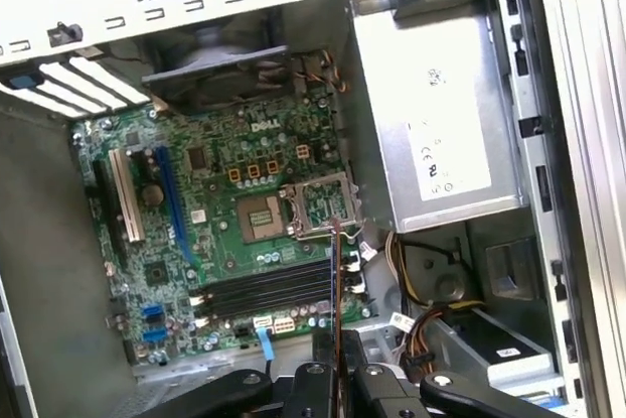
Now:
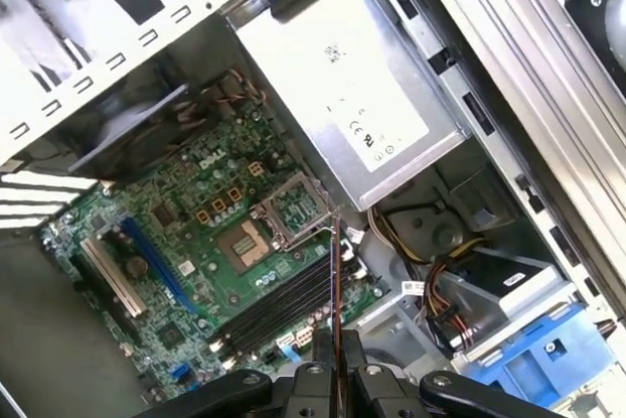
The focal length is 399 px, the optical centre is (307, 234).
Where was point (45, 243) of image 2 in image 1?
[75, 137]
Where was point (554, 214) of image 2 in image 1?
[572, 308]
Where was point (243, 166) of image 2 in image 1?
[291, 144]
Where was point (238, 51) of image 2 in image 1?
[341, 36]
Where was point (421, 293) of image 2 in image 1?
[407, 330]
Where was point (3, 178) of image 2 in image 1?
[71, 60]
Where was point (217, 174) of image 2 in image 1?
[264, 142]
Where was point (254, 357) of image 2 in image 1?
[227, 325]
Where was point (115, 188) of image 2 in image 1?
[162, 114]
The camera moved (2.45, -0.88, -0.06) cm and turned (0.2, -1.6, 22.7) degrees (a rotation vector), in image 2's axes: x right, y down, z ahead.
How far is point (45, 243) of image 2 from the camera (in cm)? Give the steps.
Same point in image 1: (75, 137)
Lens distortion: small
With the camera's turn undone = (75, 137) rotated by (-0.2, 1.6, -22.7) degrees = (71, 233)
Shift in x = 71 - 45 = 26 px
Pixels from centre = 71 - 307 = -236 px
Depth = (focal length × move right - pixels from centre × move ahead) / shift = (399 × 2.45 - (-236) × (-0.06)) / 26 = (977.55 - 14.16) / 26 = 963.39 / 26 = 37.1 cm
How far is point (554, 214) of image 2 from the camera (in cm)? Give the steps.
Same point in image 1: (572, 308)
Lens distortion: small
With the camera's turn undone = (572, 308) rotated by (-0.2, 1.6, -22.7) degrees = (597, 198)
Shift in x = 597 - 554 = 43 px
Pixels from centre = 597 - 307 = 290 px
Depth = (focal length × move right - pixels from centre × move ahead) / shift = (399 × 2.45 - 290 × (-0.06)) / 43 = (977.55 - (-17.4)) / 43 = 994.95 / 43 = 23.1 cm
